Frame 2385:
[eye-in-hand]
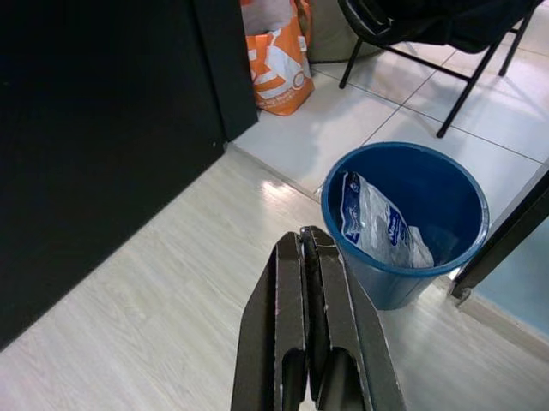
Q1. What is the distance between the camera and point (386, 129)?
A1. About 117.0 centimetres

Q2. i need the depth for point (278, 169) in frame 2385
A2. About 110.7 centimetres

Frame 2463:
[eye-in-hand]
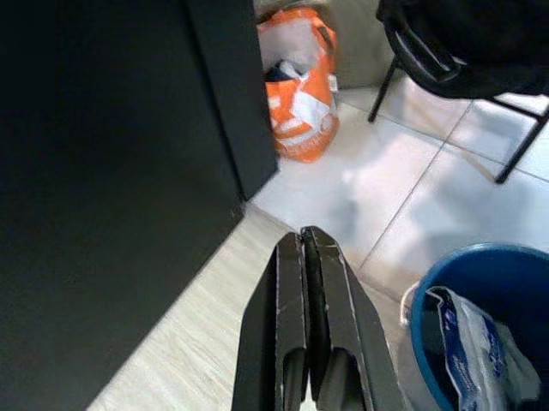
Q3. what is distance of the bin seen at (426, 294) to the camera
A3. About 52.8 centimetres

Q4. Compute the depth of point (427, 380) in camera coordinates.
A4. About 45.6 centimetres

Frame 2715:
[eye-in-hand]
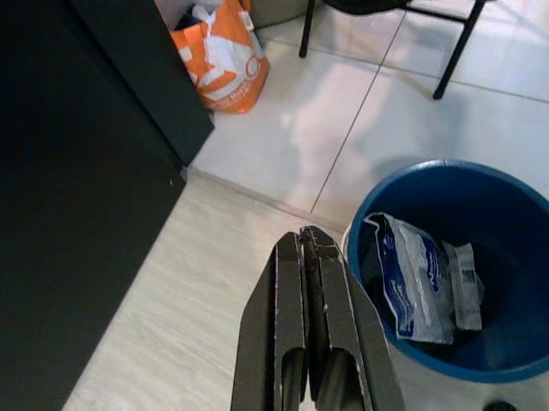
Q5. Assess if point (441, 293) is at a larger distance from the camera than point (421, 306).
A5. Yes

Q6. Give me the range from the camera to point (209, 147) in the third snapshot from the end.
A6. About 109.1 centimetres

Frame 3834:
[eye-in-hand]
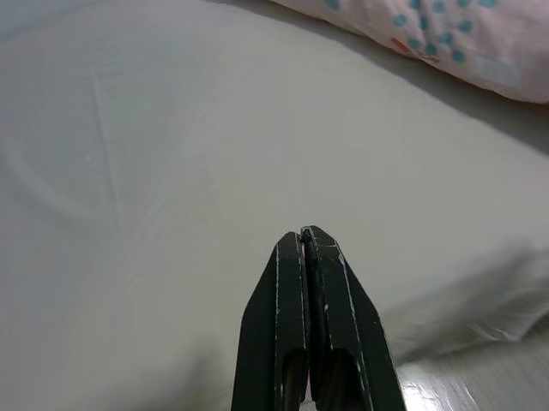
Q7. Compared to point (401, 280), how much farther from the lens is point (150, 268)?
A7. About 6.6 centimetres

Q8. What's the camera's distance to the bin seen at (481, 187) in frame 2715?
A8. About 53.6 centimetres

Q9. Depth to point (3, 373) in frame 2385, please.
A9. About 82.1 centimetres

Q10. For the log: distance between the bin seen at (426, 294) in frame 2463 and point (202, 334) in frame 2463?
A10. About 51.5 centimetres

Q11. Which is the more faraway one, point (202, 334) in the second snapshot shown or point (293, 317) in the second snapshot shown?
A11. Point (202, 334) in the second snapshot shown

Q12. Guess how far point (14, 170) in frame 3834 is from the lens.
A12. About 55.0 centimetres

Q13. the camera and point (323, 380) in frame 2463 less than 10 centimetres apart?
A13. Yes

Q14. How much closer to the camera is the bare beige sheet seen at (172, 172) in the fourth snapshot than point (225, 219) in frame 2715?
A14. 39.9 centimetres

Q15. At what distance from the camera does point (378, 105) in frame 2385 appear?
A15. About 124.0 centimetres

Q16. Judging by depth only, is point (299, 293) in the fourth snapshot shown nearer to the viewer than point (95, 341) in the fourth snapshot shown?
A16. Yes

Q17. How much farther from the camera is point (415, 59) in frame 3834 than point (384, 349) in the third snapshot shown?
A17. 39.9 centimetres

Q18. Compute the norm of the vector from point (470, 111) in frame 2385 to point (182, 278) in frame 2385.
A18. About 108.6 centimetres

